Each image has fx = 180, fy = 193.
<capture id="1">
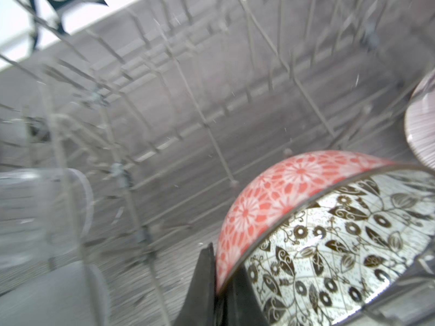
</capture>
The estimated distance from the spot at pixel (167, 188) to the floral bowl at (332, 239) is 7 inches.
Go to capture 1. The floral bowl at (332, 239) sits 5 inches from the camera.
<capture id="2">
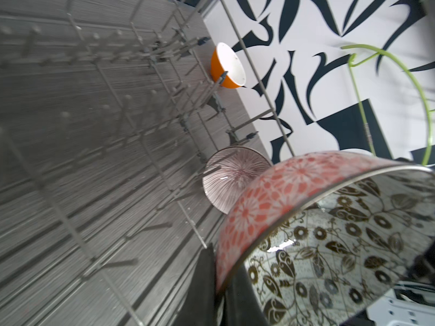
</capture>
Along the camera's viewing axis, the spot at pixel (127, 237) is 9 inches out.
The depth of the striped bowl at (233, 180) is 12 inches.
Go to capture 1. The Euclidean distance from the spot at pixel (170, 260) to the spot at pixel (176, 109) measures 7 inches.
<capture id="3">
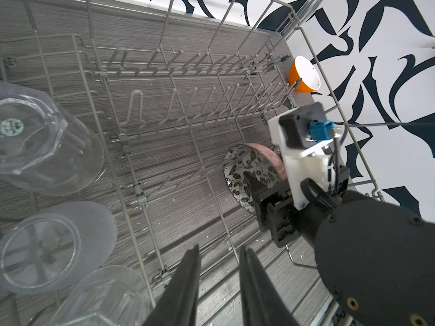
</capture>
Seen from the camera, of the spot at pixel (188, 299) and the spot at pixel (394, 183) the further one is the spot at pixel (394, 183).
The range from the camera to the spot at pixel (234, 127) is 17 inches.
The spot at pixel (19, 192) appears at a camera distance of 9 inches.
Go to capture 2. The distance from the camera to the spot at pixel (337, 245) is 5 inches.
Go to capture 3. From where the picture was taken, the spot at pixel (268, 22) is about 25 inches away.
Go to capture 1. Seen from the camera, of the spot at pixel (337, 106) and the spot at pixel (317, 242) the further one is the spot at pixel (337, 106).
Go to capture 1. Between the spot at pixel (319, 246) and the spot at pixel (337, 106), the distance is 7 inches.
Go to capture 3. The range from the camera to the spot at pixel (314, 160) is 7 inches.
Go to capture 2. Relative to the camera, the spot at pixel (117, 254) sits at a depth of 9 inches.
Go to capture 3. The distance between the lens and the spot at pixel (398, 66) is 20 inches.
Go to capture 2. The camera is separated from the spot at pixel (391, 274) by 5 inches.
